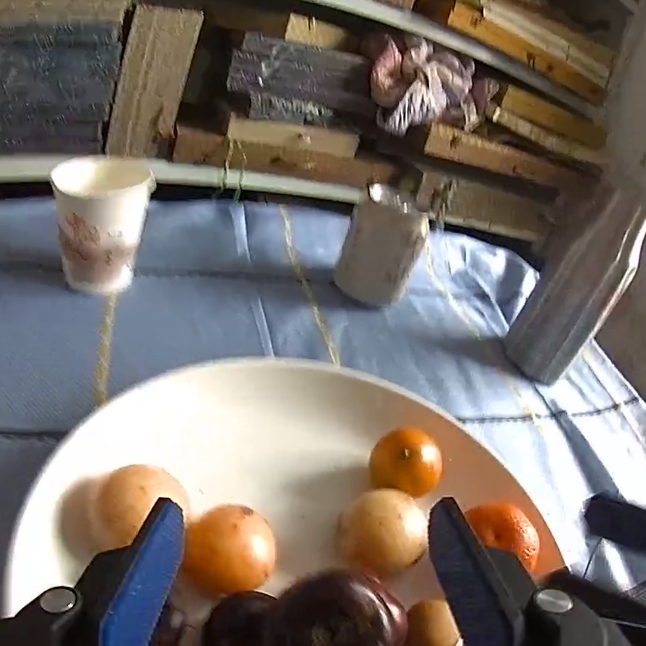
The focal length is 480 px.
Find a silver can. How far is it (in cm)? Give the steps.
Location: (382, 254)
Endpoints: (347, 231), (415, 265)
Size in pixels = sqrt((415 - 347)**2 + (265 - 231)**2) = 76 px
Real size ~ 6.2 cm
Distance from the camera = focal length * real size / size in pixels = 480 * 6.2 / 76 = 39.2 cm
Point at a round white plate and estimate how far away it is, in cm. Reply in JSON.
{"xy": [235, 413], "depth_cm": 24.8}
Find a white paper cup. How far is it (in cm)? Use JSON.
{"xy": [99, 231], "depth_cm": 28.6}
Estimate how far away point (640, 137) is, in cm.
110.4
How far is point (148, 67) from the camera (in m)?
0.901
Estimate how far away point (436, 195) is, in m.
1.228
